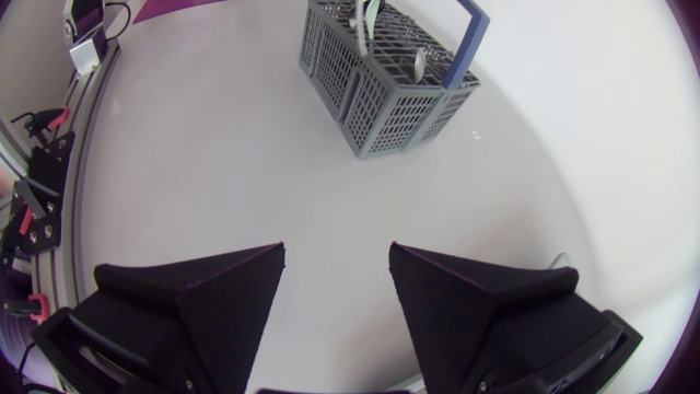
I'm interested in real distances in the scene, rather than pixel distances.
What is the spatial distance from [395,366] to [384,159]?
0.242 m

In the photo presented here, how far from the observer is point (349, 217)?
261 mm

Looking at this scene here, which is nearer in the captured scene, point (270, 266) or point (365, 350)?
point (270, 266)

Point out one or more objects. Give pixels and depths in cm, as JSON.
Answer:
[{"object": "basket", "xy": [383, 66], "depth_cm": 21.8}]

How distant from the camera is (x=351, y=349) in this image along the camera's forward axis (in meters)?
0.195

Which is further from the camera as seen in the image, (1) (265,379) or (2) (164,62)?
(2) (164,62)

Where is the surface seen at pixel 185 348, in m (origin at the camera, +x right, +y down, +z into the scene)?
(-0.035, 0.037, 0.039)

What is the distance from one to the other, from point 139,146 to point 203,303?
0.301m

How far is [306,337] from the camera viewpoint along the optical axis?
0.632ft

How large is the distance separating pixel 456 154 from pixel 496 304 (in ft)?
1.162

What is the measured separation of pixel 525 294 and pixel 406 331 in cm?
21.8

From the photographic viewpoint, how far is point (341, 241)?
24.7 cm

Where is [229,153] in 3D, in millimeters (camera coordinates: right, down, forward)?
(-127, -35, 264)

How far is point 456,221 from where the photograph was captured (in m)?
0.292

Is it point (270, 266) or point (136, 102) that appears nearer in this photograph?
point (270, 266)

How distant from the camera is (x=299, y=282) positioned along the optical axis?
8.52 inches

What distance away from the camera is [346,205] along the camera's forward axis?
26.8 cm

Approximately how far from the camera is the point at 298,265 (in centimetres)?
22.5
